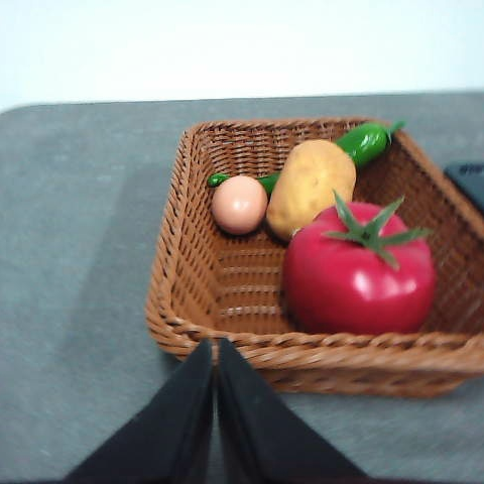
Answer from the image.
Is the green pepper seen at x=362, y=142 more than 200 millimeters from the gripper's fingertips in a straight line?
A) Yes
B) No
A
Looking at this image, is the small pale pink fruit seen at x=239, y=205 placed to the right or the left of the green pepper seen at x=362, y=142?
A) right
B) left
B
If the gripper wants to line up with the orange-brown rounded fruit seen at x=310, y=187, which way should it move laterally?
A) right
B) left
A
